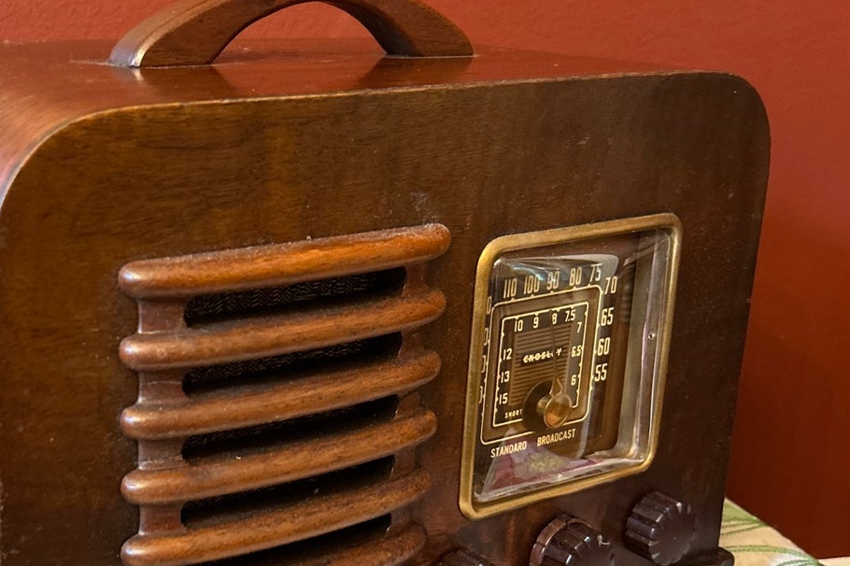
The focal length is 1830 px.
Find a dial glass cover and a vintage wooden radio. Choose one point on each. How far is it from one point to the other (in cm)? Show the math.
Dial glass cover: pixel (567, 360), depth ~ 60.6 cm
Vintage wooden radio: pixel (250, 383), depth ~ 52.3 cm
Offset in the image plane ~ 10.4 cm
Depth offset = 60.6 - 52.3 = 8.3 cm
Straight-line distance = sqrt(offset in the image plane**2 + depth offset**2) = sqrt(10.4**2 + 8.3**2) = 13.3 cm
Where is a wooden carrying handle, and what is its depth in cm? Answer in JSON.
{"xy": [258, 1], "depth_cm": 56.0}
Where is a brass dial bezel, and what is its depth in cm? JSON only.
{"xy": [477, 356], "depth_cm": 57.3}
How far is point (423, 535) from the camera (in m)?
0.577
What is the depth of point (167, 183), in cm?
48.7
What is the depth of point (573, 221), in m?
0.586
